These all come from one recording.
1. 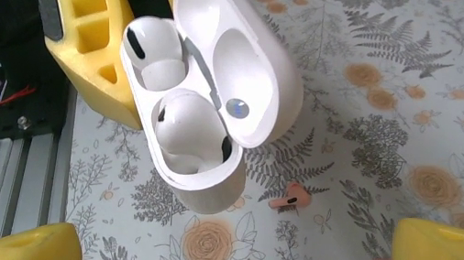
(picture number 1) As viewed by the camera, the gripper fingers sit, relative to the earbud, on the right.
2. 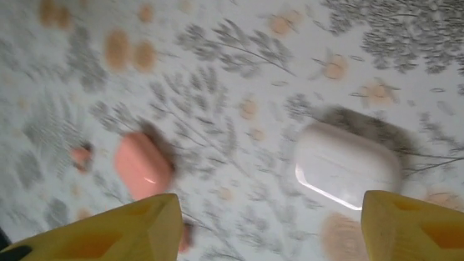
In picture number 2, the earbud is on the left.
